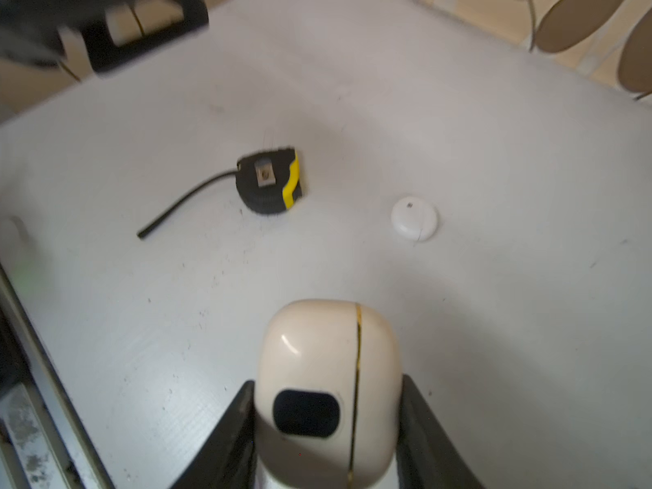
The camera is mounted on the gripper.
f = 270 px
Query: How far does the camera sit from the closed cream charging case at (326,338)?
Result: Its depth is about 81 millimeters.
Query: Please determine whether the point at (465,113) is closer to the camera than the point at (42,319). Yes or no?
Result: No
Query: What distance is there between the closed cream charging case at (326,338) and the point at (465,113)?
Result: 403 millimeters or so.
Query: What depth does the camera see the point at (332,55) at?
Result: It's 430 millimeters away.
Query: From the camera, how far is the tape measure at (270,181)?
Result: I'd estimate 291 millimeters.
